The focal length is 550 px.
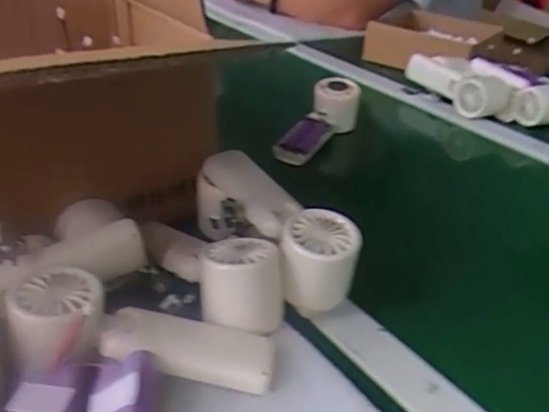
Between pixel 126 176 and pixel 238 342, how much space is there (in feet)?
0.722

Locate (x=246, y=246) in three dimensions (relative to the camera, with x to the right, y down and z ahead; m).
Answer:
(-0.020, 0.028, 0.394)

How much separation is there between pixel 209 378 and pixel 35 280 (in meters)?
0.125

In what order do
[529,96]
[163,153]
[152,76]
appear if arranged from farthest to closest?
[529,96] > [163,153] > [152,76]

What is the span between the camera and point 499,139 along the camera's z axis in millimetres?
808

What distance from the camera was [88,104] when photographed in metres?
0.352

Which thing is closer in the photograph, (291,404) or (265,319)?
(291,404)

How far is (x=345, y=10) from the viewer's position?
1.144 meters

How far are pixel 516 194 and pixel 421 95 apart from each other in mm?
217

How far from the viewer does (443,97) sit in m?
0.842

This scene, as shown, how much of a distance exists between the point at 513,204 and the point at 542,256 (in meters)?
0.135

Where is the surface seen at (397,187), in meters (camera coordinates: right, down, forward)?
(0.258, -0.039, 1.161)

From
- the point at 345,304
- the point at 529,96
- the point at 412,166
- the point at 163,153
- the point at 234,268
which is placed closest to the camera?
the point at 234,268

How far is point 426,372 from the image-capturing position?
14.58 inches

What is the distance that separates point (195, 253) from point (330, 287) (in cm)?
10.3

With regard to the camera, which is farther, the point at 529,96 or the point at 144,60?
the point at 529,96

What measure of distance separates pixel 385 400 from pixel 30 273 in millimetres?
238

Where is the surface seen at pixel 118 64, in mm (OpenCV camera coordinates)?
(-83, -75, 295)

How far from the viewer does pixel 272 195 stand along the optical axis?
1.474 ft

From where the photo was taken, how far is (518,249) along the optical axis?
37.60 inches

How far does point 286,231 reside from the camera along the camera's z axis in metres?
0.397

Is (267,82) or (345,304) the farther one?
(267,82)

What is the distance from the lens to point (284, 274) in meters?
0.393
